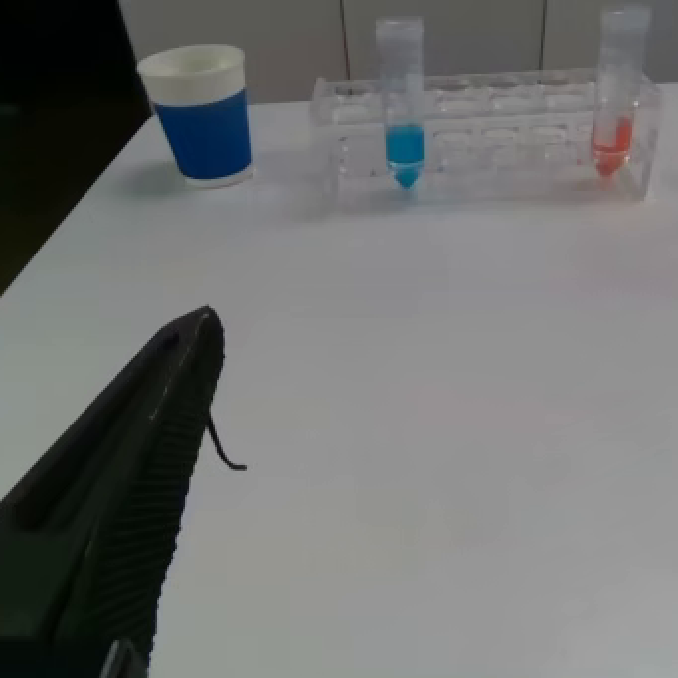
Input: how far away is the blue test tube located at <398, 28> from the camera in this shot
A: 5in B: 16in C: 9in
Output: B
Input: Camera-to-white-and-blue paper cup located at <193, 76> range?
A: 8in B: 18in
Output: B
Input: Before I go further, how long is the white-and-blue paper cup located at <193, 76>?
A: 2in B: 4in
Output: B
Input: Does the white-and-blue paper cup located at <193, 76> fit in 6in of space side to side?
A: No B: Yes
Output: B
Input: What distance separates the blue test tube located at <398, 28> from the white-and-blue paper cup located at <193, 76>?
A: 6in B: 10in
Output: A
